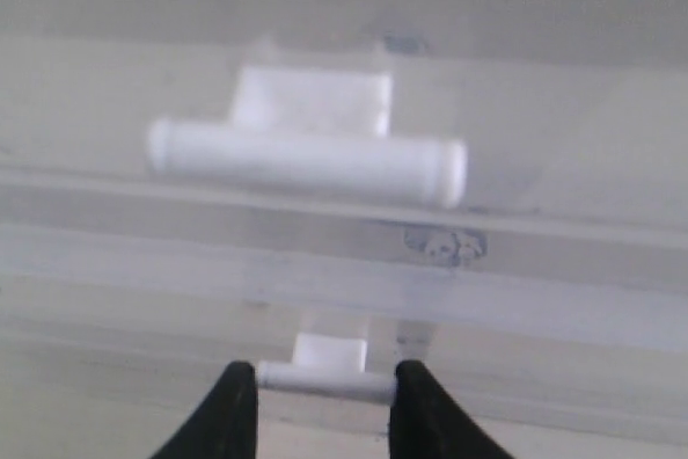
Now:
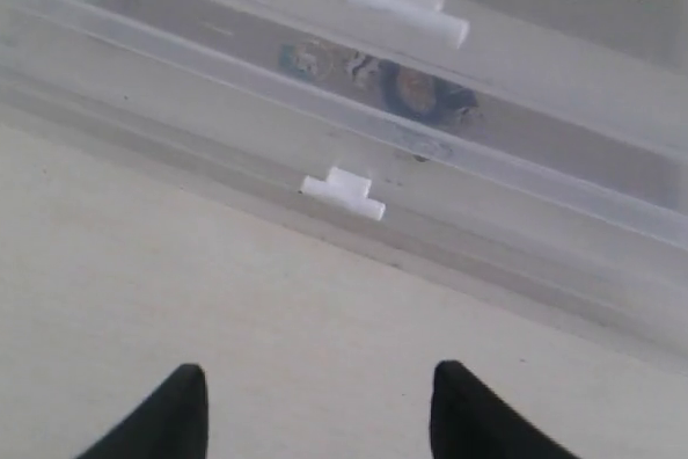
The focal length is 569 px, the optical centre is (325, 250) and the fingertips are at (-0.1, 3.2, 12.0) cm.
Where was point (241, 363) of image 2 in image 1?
out of view
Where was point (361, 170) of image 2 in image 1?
[347, 332]
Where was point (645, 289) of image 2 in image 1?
out of view
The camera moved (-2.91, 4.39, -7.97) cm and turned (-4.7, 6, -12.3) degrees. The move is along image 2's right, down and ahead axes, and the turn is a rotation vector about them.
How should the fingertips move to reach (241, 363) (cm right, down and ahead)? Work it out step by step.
Match in image 1: out of view, so can't triangulate
Estimated depth ≈ 20.5 cm
Right of the camera = (x - centre x) * depth / focal length = (241 - 325) * 20.5 / 569 = -3.0 cm
Down from the camera = (y - centre y) * depth / focal length = (363 - 250) * 20.5 / 569 = 4.1 cm
From the fingertips = (right, down, depth) - fingertips = (-3.0, 4.1, 20.5) - (-0.1, 3.2, 12.0) = (-2.9, 0.9, 8.5) cm
If I closed now, would that point be between the fingertips? no
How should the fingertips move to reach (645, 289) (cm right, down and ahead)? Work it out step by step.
Match in image 1: out of view, so can't triangulate
Estimated depth ≈ 23.0 cm
Right of the camera ≈ 12.8 cm
Down from the camera ≈ 1.5 cm
From the fingertips = (right, down, depth) - fingertips = (12.8, 1.5, 23.0) - (-0.1, 3.2, 12.0) = (12.9, -1.7, 11.0) cm
If I closed now, would that point be between the fingertips? no
